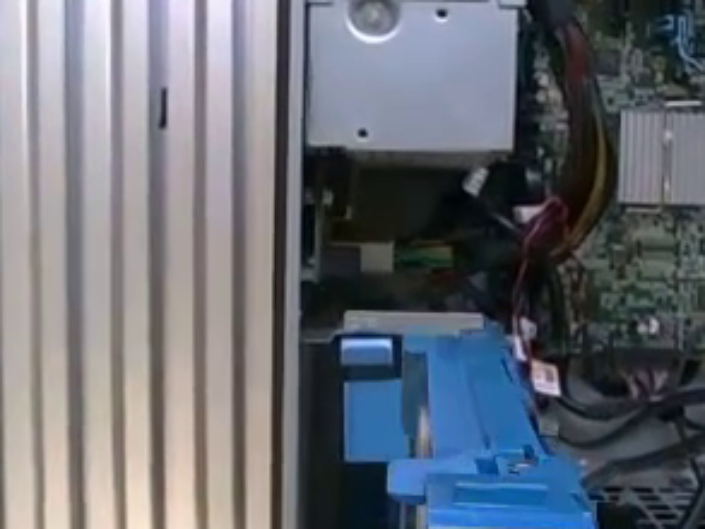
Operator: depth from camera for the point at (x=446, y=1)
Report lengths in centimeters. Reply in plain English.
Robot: The distance between the lens and the point at (x=446, y=1) is 29.2cm.
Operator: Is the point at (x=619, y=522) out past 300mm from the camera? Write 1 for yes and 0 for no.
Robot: 0
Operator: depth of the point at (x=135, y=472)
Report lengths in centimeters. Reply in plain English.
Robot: The distance between the lens and the point at (x=135, y=472) is 46.0cm.
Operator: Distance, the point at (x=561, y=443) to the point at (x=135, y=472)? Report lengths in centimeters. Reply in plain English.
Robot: The 3D distance between the point at (x=561, y=443) and the point at (x=135, y=472) comes to 20.5cm.
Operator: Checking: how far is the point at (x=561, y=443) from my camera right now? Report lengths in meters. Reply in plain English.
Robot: From the viewpoint of this photo, the point at (x=561, y=443) is 0.456m away.
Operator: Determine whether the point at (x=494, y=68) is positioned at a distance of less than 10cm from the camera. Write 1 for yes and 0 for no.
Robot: 0
